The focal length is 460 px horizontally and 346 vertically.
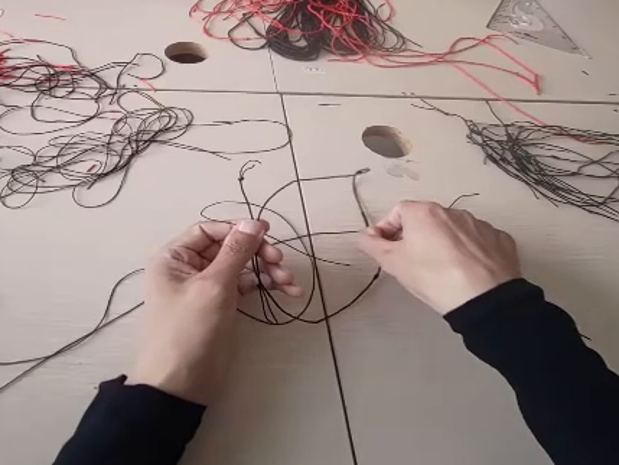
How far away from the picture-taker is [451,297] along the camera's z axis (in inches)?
12.16

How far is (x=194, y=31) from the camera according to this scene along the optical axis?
1.581ft

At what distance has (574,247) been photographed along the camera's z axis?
17.81 inches

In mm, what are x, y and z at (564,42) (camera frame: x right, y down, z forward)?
(368, -356, 633)

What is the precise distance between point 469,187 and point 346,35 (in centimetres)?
29.1

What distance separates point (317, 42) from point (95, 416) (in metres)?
0.50

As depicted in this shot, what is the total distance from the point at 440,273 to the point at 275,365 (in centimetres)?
13.1

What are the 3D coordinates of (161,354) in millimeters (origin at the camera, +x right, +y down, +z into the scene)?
(-82, 83, 279)

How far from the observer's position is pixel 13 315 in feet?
1.04

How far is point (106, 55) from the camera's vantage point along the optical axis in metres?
0.44

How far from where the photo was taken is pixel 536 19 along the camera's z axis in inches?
25.78

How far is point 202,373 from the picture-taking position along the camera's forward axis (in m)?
0.29

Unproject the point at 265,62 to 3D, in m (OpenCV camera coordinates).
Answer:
(-0.046, -0.256, 0.483)

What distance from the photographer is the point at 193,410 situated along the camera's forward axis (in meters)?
0.30

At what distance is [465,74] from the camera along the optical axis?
54.6 centimetres

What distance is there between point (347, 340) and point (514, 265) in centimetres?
12.8
